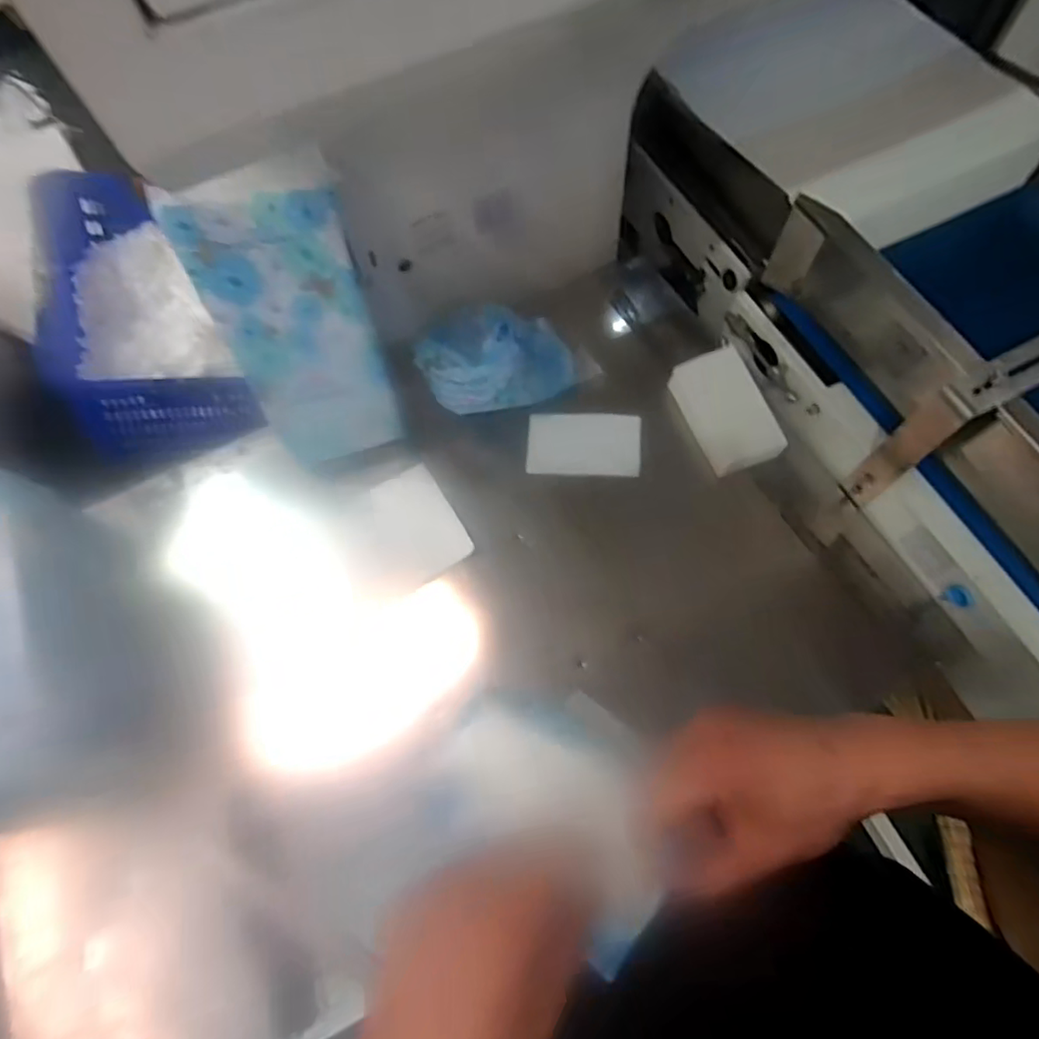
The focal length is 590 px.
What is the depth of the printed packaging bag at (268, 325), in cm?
66.1
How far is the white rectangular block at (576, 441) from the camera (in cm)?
83.2
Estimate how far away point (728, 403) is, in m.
0.76
